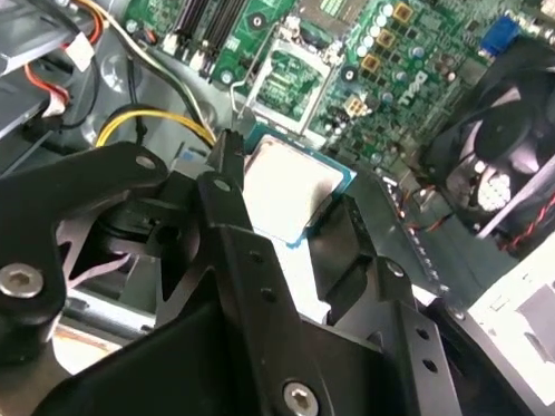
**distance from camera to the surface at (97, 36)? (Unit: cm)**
27.2 cm.

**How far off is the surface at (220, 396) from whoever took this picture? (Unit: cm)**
6.5 cm.

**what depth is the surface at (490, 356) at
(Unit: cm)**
10.7 cm.

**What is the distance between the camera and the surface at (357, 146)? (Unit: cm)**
34.9 cm.

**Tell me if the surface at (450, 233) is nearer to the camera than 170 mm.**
No.

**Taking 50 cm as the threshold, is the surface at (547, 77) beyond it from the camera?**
No.

